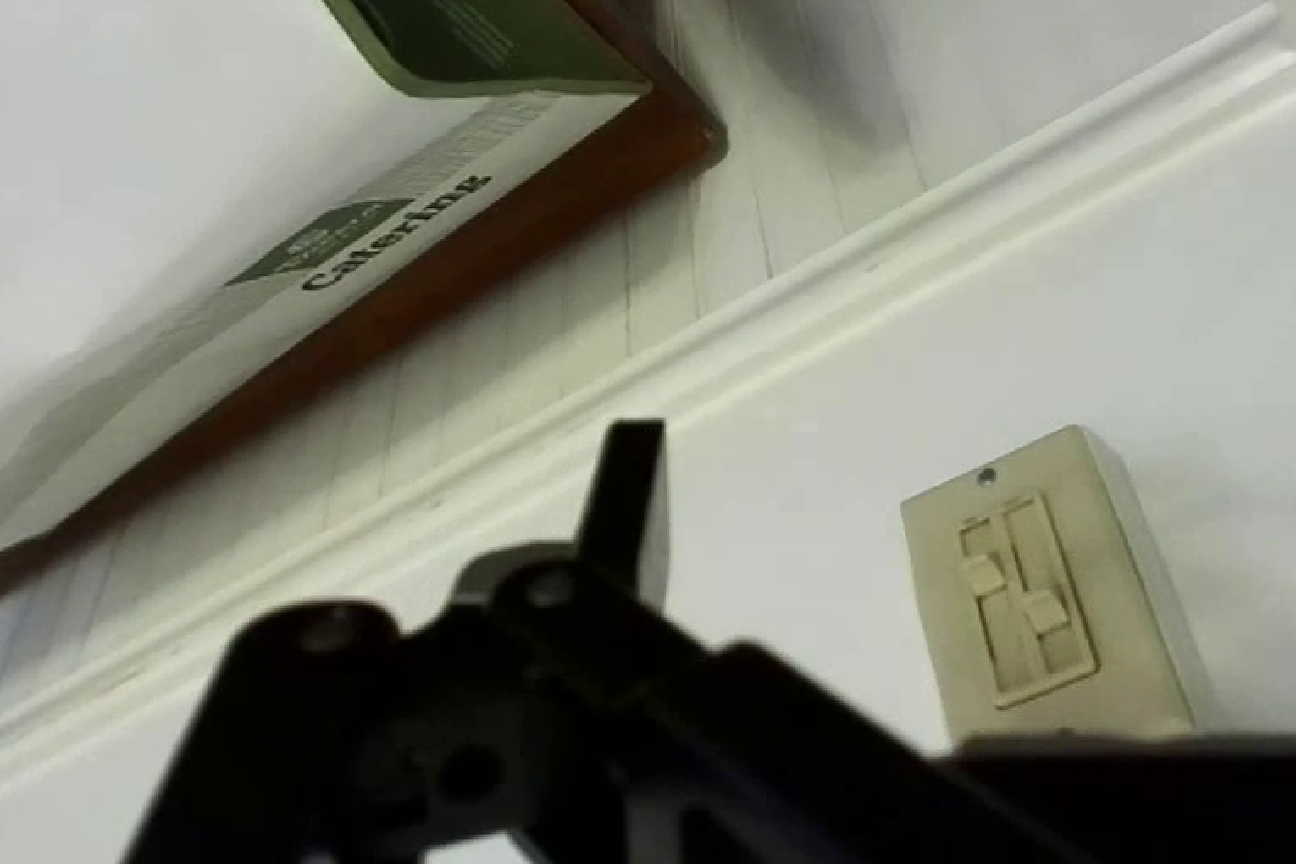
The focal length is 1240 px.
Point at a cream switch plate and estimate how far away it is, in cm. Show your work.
Pixel: (1054, 620)
Endpoints: (926, 629), (1161, 571)
Size in pixels = √((1161 - 926)² + (629 - 571)²) = 242 px
True size ≈ 7.5 cm
Depth = focal length × true size / size in pixels = 1240 × 7.5 / 242 = 38.4 cm
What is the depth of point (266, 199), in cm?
47.6
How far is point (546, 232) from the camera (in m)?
0.747
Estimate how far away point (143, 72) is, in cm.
46.6
